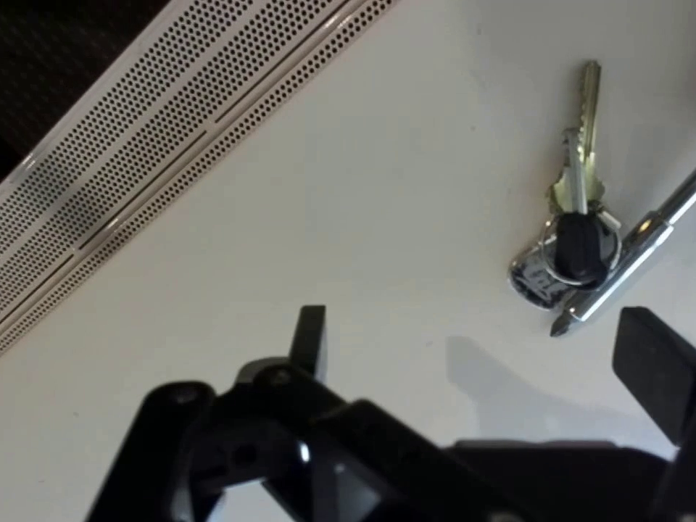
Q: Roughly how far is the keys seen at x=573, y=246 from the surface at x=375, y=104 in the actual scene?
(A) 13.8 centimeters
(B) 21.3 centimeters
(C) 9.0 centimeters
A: C
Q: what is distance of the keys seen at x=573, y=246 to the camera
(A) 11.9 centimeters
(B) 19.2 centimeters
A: B
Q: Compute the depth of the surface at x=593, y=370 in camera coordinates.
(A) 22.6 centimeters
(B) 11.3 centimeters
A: A
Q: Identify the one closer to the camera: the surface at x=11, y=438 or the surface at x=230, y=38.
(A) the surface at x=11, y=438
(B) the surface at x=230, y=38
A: A
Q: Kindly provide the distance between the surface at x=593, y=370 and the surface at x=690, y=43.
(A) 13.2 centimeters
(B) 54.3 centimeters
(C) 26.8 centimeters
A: A
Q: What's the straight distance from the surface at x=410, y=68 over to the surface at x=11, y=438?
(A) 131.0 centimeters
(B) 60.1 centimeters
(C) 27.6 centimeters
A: C
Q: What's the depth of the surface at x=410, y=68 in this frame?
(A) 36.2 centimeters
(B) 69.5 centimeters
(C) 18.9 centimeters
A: C
